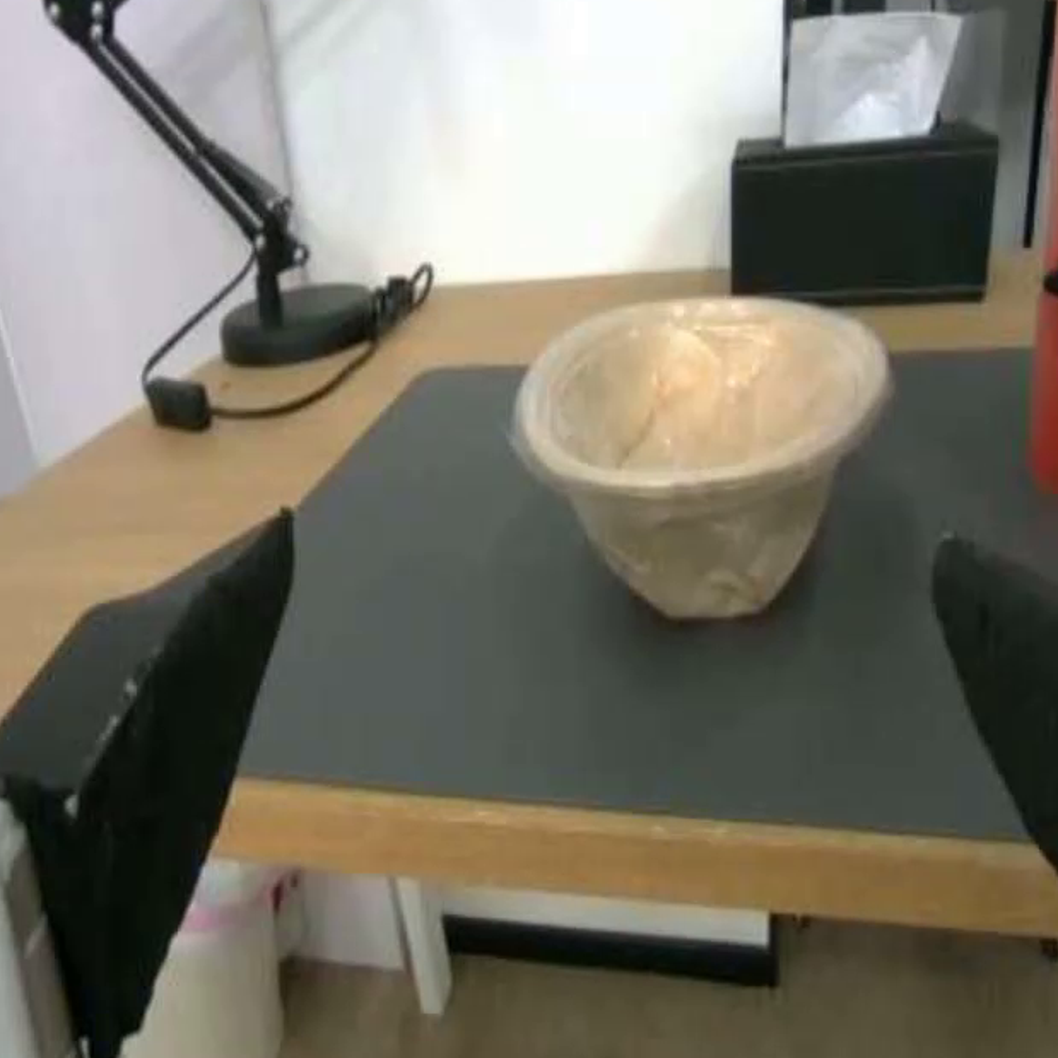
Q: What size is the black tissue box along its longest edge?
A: 19.6 centimeters.
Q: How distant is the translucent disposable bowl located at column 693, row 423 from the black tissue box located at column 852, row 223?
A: Roughly 33.1 centimeters in a straight line.
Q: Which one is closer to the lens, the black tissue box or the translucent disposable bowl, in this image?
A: It looks like the translucent disposable bowl is nearer.
